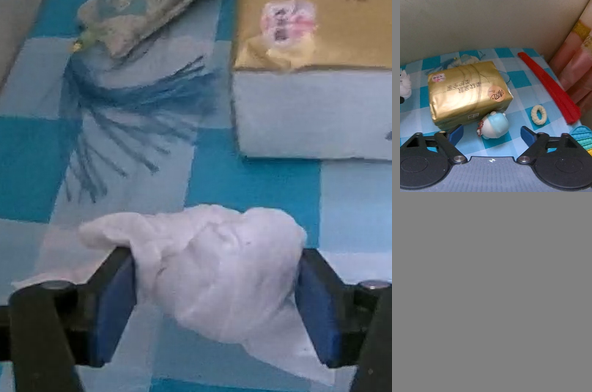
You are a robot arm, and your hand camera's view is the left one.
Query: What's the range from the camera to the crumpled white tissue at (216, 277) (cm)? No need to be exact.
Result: 14
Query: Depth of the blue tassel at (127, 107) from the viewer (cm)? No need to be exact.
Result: 26
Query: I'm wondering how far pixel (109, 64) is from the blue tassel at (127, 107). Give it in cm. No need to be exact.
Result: 3
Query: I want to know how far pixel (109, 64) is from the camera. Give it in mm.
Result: 271
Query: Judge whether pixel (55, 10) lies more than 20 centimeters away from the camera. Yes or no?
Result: yes
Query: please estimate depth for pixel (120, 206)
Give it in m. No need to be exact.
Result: 0.23
